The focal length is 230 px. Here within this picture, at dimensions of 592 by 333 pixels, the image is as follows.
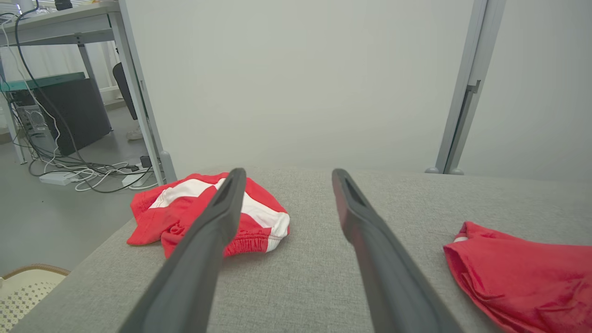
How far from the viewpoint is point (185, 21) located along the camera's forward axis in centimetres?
64.2

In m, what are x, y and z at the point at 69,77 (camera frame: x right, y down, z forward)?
(-1.520, -0.570, 1.410)

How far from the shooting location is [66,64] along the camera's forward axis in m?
2.204

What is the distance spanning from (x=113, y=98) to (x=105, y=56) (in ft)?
1.677

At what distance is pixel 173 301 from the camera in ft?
0.179

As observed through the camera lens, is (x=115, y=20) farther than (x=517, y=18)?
Yes

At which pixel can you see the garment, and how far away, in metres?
(522, 273), 0.188 metres

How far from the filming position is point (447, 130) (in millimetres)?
640

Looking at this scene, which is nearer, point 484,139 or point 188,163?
point 484,139

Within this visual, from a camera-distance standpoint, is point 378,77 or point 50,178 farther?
point 50,178

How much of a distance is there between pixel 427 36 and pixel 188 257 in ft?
2.268

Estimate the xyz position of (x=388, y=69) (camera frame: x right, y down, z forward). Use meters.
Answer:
(0.243, -0.248, 0.599)

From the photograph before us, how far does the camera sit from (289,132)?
2.413 ft

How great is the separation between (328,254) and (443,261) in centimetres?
12.0

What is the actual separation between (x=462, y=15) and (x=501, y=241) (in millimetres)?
553

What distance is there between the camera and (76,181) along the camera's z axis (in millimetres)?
1163

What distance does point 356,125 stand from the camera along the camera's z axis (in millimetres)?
683

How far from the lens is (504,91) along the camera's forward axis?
0.566 m
